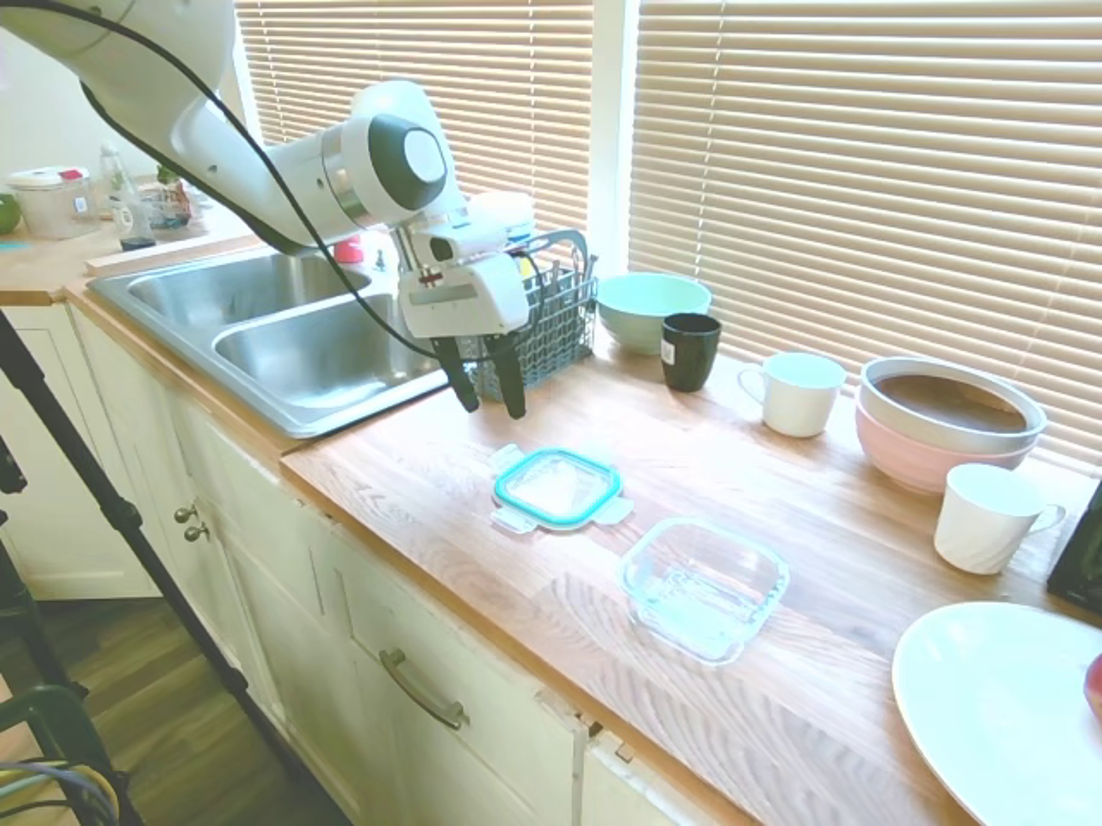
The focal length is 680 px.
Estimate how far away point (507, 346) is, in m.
0.71
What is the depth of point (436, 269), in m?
0.69
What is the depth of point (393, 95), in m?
0.63
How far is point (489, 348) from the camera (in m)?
0.71
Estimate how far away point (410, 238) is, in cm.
67.6
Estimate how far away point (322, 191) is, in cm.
58.3
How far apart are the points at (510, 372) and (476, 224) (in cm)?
15.5
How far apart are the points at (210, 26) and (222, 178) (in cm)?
17.1
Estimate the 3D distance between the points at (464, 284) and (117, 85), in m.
0.34
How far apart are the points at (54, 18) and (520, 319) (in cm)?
41.0
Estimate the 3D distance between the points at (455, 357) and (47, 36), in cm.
47.5
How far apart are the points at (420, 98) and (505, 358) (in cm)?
26.5
